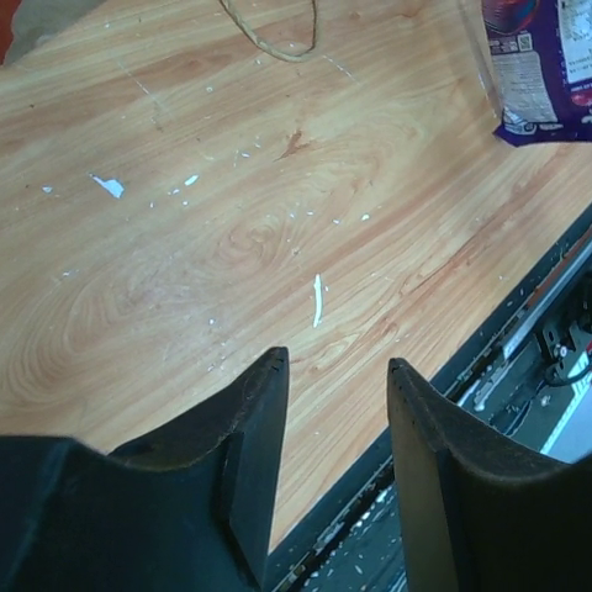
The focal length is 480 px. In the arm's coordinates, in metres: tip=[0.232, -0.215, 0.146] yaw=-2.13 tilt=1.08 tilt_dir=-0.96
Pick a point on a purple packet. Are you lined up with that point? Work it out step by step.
Purple packet: at (572, 61)
Going straight down, the gripper lands at: (185, 346)
Gap right in the image ≈ 0.254 m
Gap up in the image ≈ 0.218 m
Image right, in the arm's axes = (cos(yaw), sin(yaw)) = (cos(-2.13), sin(-2.13)) = (-0.531, -0.848)
Image up, in the arm's axes = (-sin(yaw), cos(yaw)) = (0.848, -0.531)
Move = gap right × image right + gap up × image up = 0.254 × (-0.531, -0.848) + 0.218 × (0.848, -0.531) = (0.050, -0.331) m
Target = tip + move = (0.232, -0.215) + (0.050, -0.331) = (0.282, -0.546) m
Length of the move = √(0.050² + (-0.331)²) = 0.335 m
Lined up (within 0.02 m)? 0.335 ≥ 0.02, so no
